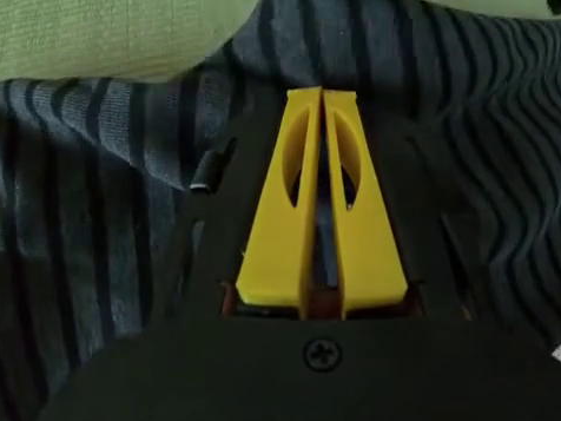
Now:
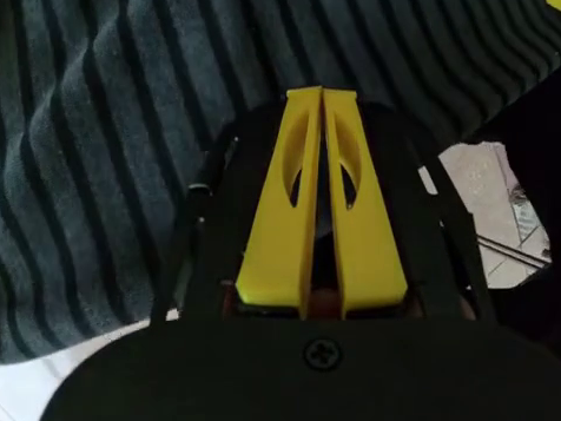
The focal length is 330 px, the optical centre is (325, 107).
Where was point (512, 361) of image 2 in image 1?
on the gripper
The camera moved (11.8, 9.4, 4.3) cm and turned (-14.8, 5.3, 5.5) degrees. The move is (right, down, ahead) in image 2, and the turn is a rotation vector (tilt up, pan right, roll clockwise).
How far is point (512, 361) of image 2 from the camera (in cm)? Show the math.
In image 1: it moves with the camera, so can't triangulate
Depth ≈ 4.3 cm
